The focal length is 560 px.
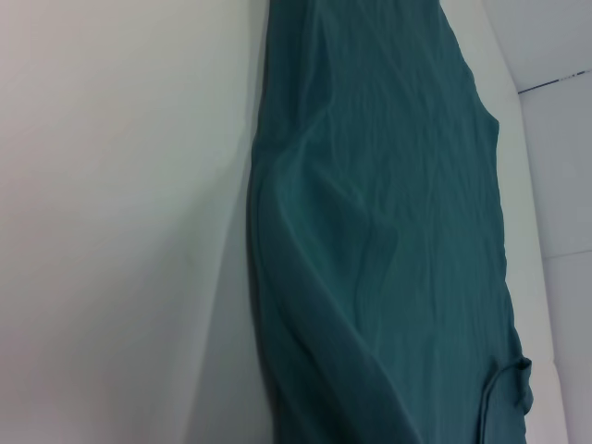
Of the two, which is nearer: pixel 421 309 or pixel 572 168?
pixel 421 309

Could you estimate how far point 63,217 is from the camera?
0.558 feet

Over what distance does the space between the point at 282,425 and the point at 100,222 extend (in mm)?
120

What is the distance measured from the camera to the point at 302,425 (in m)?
0.24

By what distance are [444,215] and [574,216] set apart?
0.60 metres

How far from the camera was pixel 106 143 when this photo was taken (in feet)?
0.63

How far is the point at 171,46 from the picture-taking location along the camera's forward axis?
232 millimetres

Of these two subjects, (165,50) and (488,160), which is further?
(488,160)

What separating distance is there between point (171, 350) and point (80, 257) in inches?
1.84

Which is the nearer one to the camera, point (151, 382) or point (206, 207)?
point (151, 382)

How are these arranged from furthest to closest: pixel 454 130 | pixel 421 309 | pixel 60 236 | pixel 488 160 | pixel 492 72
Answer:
pixel 492 72 → pixel 488 160 → pixel 454 130 → pixel 421 309 → pixel 60 236

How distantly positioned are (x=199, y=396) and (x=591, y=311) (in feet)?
2.89

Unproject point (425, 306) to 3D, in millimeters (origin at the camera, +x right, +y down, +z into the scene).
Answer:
(102, 61, 424)

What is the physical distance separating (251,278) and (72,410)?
10.0 cm

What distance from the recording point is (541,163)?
1.09 m

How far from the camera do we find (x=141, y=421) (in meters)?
0.18

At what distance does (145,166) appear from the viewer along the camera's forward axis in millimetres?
204

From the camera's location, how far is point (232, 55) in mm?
271

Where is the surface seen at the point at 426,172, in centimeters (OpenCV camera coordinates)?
(12.2, -4.7, 50.4)

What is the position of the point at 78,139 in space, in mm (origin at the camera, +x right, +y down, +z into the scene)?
(-67, -28, 181)

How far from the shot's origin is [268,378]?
24.1 cm

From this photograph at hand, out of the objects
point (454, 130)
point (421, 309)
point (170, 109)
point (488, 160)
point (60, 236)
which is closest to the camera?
point (60, 236)

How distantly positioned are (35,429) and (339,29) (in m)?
0.33
